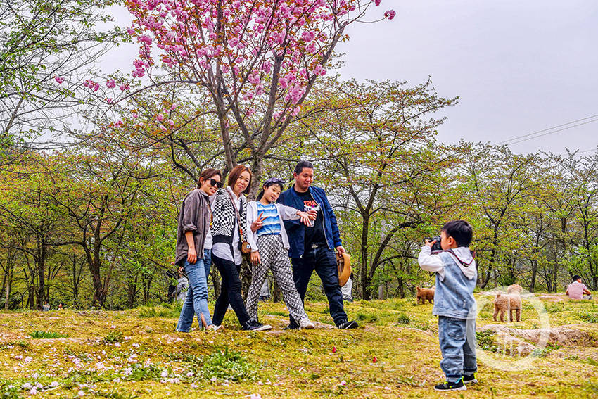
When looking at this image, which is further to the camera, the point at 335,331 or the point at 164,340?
the point at 335,331

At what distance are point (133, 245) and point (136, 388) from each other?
46.6 ft

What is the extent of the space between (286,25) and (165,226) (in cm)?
936

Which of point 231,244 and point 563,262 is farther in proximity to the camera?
point 563,262

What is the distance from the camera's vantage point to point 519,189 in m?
25.3

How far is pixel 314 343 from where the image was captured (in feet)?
16.7

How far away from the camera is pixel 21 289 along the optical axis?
26859 millimetres

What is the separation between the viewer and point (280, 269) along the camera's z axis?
570cm

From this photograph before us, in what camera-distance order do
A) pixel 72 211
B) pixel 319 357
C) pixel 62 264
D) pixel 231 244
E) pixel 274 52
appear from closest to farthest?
pixel 319 357
pixel 231 244
pixel 274 52
pixel 72 211
pixel 62 264

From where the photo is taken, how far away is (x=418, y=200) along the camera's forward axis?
55.3 feet

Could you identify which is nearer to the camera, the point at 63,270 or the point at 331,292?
the point at 331,292

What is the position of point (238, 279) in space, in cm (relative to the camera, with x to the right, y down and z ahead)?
(-74, 97, 543)

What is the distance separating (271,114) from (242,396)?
6036mm

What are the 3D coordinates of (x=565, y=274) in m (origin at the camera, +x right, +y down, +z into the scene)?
(21.89, 6.13, 36.81)

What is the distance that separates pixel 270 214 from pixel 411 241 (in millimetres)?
19855

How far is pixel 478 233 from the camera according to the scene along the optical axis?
720 inches

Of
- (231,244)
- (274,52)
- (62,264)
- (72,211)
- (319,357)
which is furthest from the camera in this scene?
(62,264)

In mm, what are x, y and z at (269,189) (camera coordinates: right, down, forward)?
(-380, -128, 5832)

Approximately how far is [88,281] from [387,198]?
66.0 ft

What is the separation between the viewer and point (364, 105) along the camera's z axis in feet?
54.1

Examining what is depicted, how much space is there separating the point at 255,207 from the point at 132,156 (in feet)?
35.6

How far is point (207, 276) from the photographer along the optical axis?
18.4 feet

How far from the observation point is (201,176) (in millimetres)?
5605
